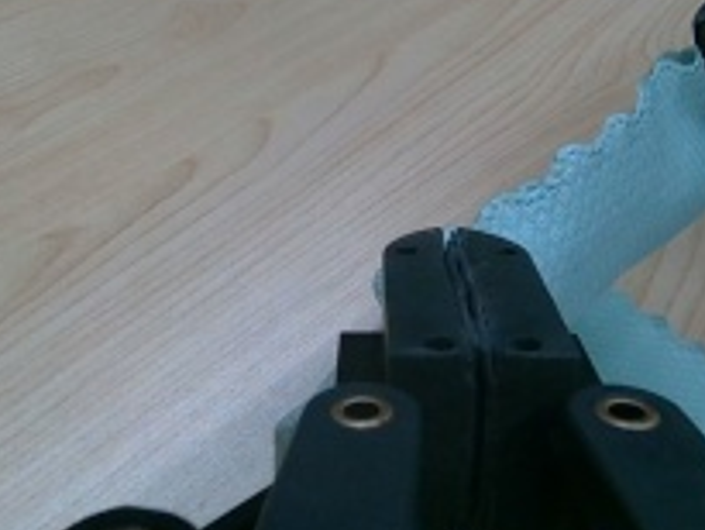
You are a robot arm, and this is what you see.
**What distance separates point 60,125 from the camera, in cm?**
25.7 cm

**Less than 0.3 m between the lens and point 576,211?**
yes

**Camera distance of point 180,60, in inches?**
11.4 in

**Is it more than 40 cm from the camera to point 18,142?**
no

